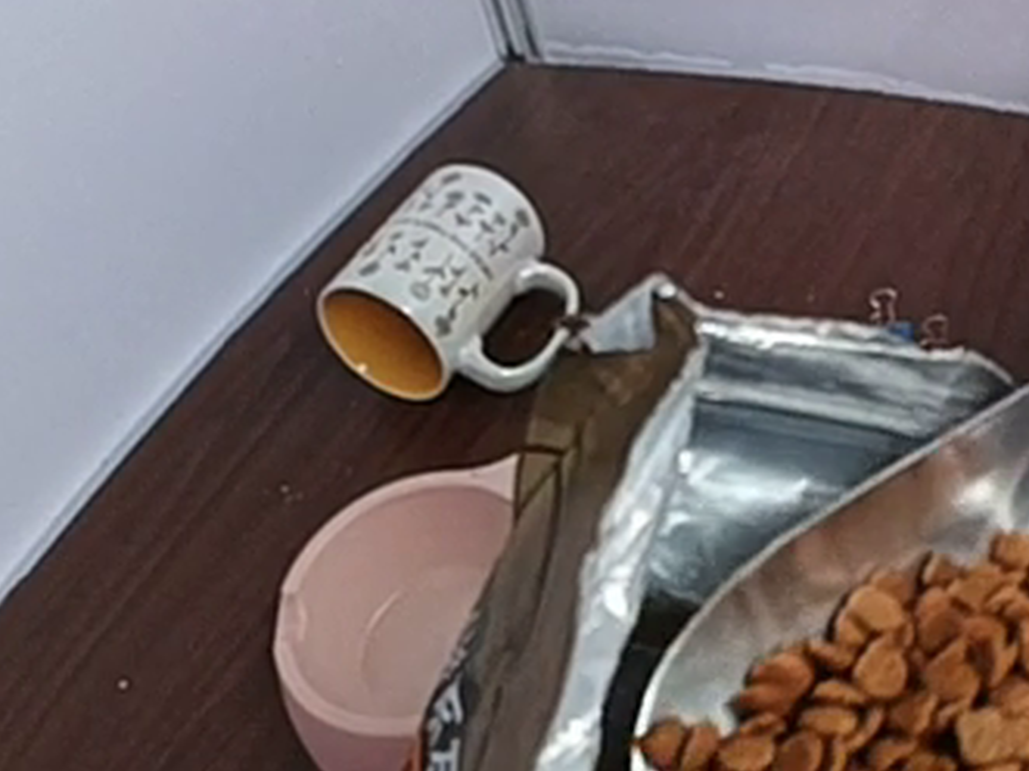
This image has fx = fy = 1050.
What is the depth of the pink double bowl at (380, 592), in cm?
48.4
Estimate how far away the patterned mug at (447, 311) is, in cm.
61.4
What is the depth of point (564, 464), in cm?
14.3
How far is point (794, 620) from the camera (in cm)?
15.8
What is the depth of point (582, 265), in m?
0.651
